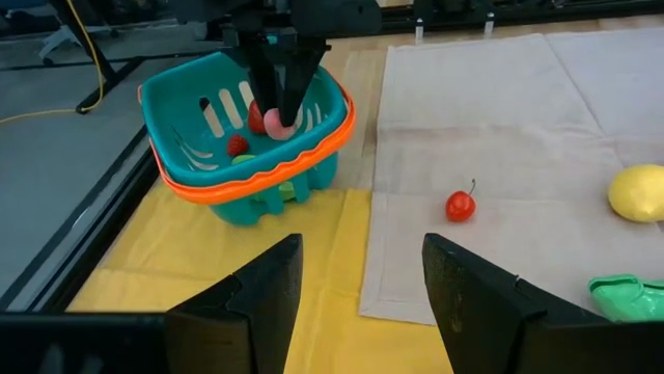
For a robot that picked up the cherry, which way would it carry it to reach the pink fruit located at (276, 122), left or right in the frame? left
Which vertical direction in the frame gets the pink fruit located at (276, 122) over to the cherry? down
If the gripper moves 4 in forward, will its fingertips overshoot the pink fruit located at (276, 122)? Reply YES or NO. NO
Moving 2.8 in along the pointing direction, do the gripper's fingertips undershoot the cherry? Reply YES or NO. YES
